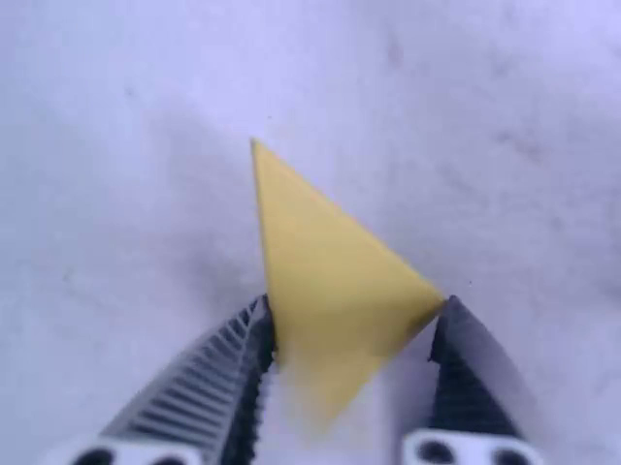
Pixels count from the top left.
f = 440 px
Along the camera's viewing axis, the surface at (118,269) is 16.2 cm out.
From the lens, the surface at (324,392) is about 12.9 cm away.
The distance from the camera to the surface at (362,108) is 15.2 cm.
